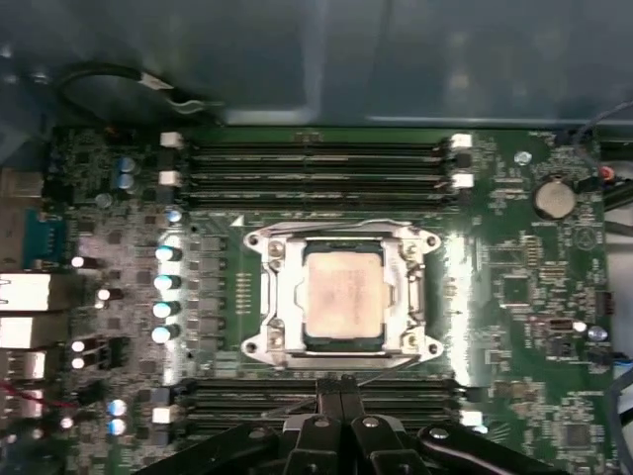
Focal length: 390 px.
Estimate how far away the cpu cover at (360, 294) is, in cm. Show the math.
Actual size: about 8.3 cm
Edges: (261, 296), (423, 293)
Apparent size = sqrt((423 - 261)^2 + (296 - 293)^2) = 162 px
Distance = focal length * actual size / apparent size = 390 * 8.3 / 162 = 20.0 cm
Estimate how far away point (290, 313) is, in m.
0.199
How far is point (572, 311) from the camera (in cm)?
20.6
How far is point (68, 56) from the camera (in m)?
0.152
